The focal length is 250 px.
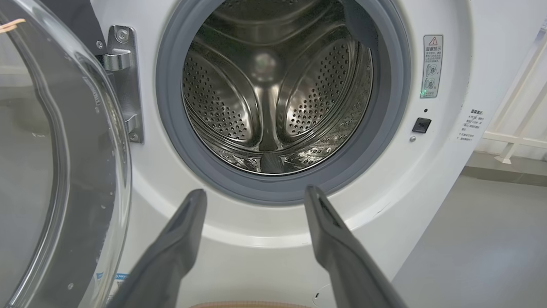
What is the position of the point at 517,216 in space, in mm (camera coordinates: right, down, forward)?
(1019, 263, 1056)

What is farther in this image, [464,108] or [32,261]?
[464,108]

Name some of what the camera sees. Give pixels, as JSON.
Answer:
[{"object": "door", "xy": [11, 177]}]

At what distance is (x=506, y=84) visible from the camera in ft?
1.096

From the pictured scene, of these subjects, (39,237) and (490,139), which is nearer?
(39,237)

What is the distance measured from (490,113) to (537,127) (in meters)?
1.447

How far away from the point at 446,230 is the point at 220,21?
988 mm

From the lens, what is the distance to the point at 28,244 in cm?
18.5

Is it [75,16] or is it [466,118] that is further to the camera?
[466,118]

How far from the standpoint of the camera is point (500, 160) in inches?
54.19

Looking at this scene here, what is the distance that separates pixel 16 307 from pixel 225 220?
0.268m

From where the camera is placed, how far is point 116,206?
0.175m

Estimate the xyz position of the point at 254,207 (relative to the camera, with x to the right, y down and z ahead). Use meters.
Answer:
(-0.030, 0.088, 0.413)

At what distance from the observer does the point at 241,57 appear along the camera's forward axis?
587 millimetres

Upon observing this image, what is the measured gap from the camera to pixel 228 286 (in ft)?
1.566

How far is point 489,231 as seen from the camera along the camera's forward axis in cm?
93.8

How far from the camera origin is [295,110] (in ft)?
2.219

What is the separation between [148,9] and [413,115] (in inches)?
14.12
